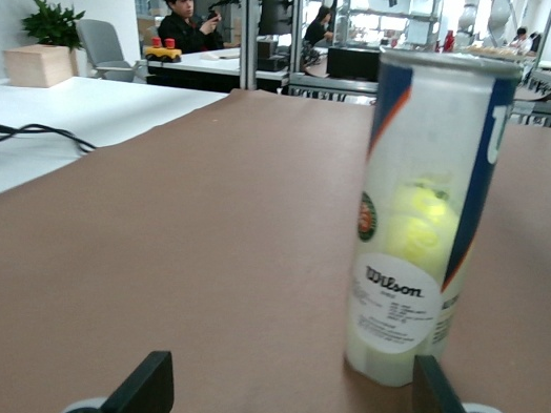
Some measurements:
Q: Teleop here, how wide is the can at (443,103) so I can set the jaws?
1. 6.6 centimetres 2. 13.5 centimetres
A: 1
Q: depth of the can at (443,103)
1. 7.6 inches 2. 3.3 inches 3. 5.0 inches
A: 1
